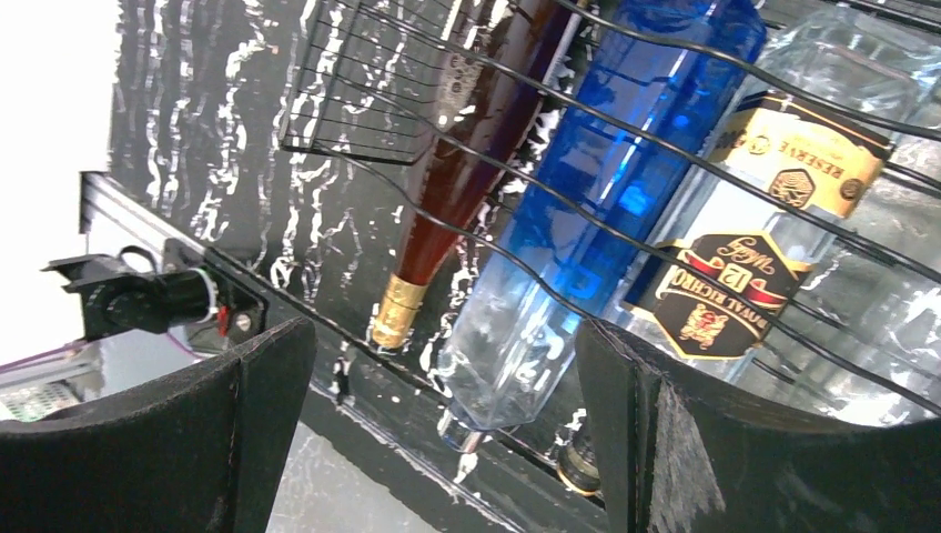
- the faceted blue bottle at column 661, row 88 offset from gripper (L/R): right 10.6 cm
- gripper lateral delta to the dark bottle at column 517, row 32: right 3.7 cm
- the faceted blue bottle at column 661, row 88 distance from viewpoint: 24.1 cm
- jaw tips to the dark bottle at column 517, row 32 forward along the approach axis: 20.2 cm
